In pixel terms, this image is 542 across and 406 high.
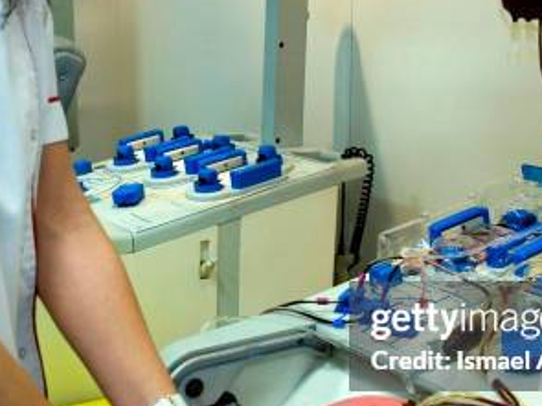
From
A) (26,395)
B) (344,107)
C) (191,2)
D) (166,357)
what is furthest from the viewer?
(191,2)

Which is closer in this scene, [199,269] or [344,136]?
[199,269]

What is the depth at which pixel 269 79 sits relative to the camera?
6.83 ft

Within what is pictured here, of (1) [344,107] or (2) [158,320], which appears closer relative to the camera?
(2) [158,320]

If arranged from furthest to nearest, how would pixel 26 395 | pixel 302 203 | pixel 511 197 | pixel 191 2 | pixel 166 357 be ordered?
pixel 191 2
pixel 302 203
pixel 511 197
pixel 166 357
pixel 26 395

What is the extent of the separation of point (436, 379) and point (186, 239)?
2.57 feet

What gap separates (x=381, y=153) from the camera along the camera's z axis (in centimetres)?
226

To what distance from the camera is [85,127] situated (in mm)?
3377

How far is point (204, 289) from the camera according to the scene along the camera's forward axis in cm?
179

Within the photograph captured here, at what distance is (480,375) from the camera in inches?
40.7

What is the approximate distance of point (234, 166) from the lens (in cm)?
193

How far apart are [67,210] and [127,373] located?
0.19 metres

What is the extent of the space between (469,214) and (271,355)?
1.48ft

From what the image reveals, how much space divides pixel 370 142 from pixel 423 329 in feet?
3.92

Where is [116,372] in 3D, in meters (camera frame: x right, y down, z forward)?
(-0.17, 0.19, 0.93)

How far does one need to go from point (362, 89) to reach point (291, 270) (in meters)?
0.58

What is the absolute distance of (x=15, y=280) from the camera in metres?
0.84

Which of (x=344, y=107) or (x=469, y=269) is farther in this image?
(x=344, y=107)

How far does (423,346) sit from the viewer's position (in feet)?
3.61

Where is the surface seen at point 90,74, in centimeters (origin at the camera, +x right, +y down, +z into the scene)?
(-70, -50, 334)

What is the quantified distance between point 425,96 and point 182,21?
1127mm

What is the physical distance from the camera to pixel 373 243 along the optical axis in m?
2.33

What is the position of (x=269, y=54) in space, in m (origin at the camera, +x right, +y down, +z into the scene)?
(-0.01, -0.36, 2.07)
